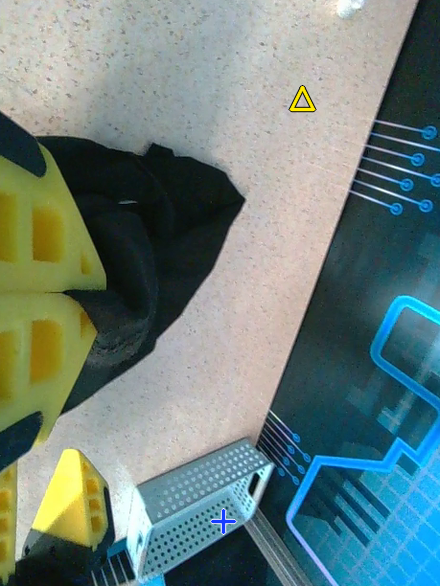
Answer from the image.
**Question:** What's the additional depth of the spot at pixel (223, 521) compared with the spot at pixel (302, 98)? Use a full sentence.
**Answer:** With the spot at pixel (302, 98) set to zero depth, the spot at pixel (223, 521) sits at 39 centimetres.

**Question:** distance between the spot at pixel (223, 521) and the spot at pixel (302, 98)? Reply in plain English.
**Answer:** Straight-line distance, the spot at pixel (223, 521) to the spot at pixel (302, 98): 86 centimetres.

